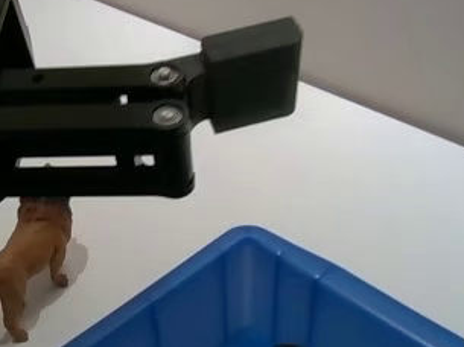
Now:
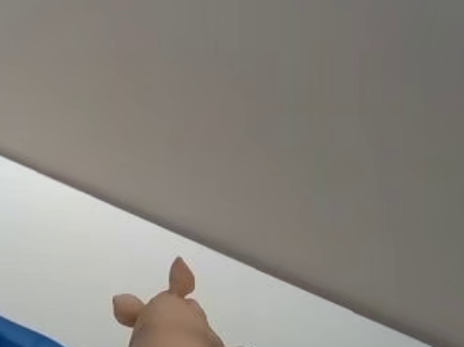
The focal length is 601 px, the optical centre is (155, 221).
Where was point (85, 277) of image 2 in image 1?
[359, 198]
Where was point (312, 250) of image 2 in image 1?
out of view
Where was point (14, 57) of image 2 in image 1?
out of view
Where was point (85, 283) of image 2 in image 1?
[359, 205]
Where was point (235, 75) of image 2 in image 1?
out of view
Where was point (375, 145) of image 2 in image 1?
out of view
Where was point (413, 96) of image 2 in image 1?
out of view
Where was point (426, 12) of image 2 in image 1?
out of view
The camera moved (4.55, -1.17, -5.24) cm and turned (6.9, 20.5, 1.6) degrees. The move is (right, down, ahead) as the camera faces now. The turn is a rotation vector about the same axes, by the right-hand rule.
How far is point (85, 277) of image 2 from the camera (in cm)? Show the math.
In image 1: (359, 198)
Lens distortion: small
Without the rotation = (359, 198) rotated by (-6.9, -20.5, -1.6) degrees = (137, 268)
Disparity in x = 137 - 85 = 52 px
Pixels from centre = 137 - 155 = -18 px
Depth = (focal length * move right - pixels from centre * move ahead) / disparity = (601 * 4.55 - (-18) * (-5.24)) / 52 = (2734.55 - 94.32) / 52 = 2640.23 / 52 = 50.8 cm
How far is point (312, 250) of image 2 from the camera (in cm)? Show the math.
In image 1: out of view, so can't triangulate
Depth ≈ 51.6 cm
